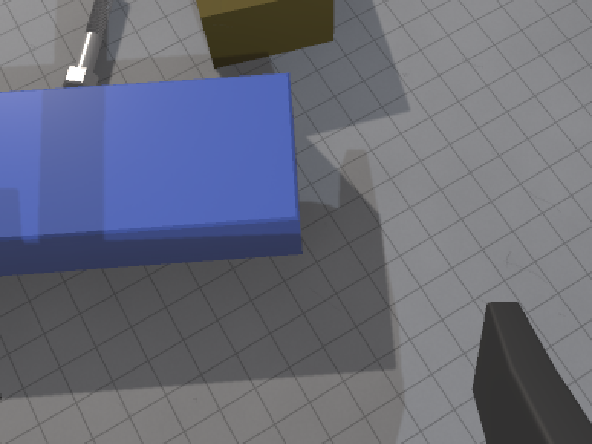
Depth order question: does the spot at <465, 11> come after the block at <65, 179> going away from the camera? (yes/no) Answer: yes
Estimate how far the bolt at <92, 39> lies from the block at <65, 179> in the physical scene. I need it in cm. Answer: 6.4 centimeters
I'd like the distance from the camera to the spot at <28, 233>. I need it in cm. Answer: 19.4 centimeters
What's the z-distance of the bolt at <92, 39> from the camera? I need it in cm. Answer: 24.1 centimeters
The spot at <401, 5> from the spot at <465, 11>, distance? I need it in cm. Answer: 2.2 centimeters
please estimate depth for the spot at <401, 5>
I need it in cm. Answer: 25.0 centimeters
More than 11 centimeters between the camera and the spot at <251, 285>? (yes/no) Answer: yes
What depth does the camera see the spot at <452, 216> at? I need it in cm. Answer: 22.6 centimeters
